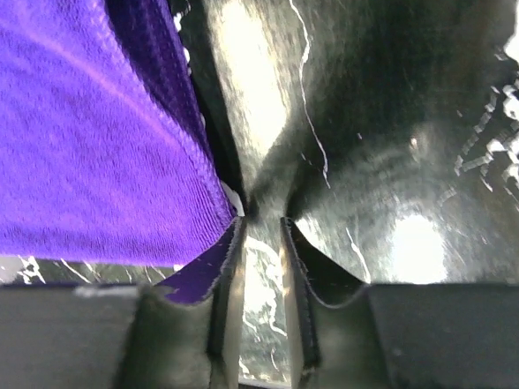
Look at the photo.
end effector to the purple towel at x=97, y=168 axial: 2.5 centimetres.
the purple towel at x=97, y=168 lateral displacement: 7.6 centimetres to the left.
